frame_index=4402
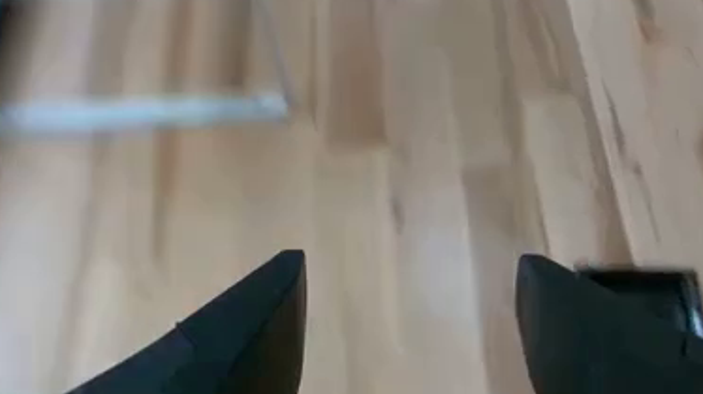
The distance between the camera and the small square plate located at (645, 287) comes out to 0.32 m.
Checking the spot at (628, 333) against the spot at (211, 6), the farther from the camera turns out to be the spot at (211, 6).
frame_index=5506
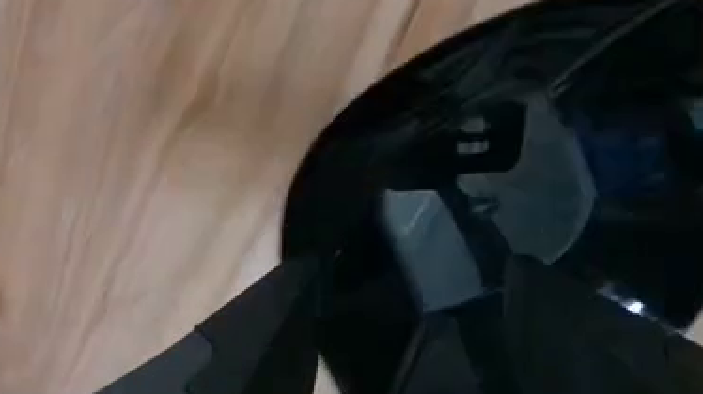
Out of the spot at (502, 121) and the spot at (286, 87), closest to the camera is the spot at (502, 121).
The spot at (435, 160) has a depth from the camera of 0.11 m.
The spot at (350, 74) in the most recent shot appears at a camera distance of 0.13 m.
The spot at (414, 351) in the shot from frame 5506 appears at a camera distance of 0.12 m.
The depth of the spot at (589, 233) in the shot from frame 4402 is 0.35 m.
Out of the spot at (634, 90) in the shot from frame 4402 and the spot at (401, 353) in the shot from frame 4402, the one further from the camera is the spot at (634, 90) in the shot from frame 4402.
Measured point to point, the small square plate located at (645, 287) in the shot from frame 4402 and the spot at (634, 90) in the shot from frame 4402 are 0.14 m apart.
